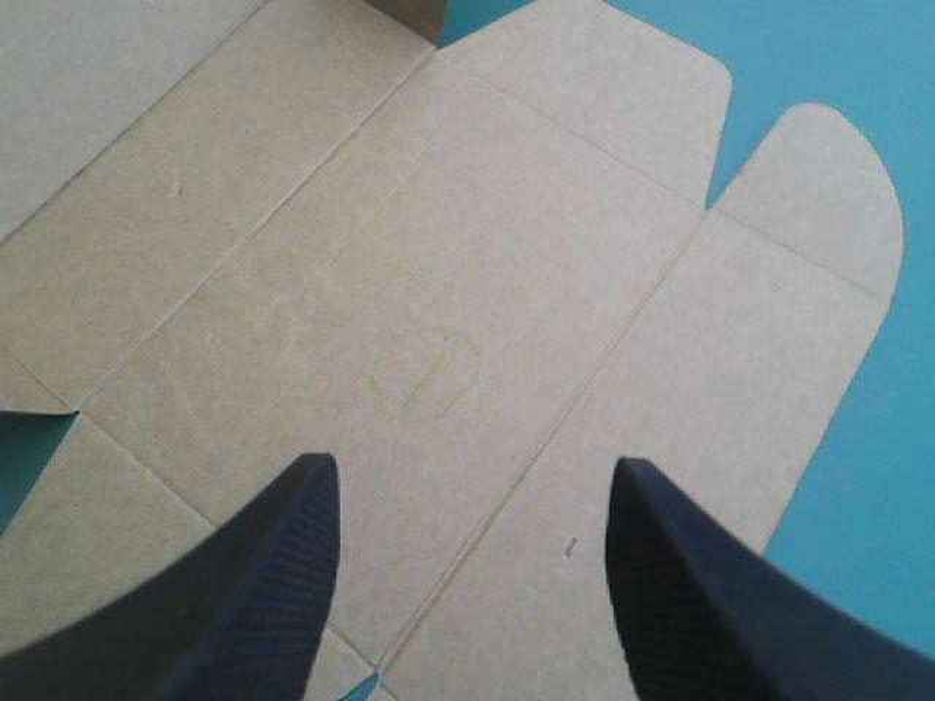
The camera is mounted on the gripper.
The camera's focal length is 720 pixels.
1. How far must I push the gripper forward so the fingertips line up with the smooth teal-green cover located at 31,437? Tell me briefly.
184mm or so.
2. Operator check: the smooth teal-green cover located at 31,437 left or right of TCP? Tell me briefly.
Hmm, left.
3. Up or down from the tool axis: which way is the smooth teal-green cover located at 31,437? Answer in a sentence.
It's down in the gripper's frame.
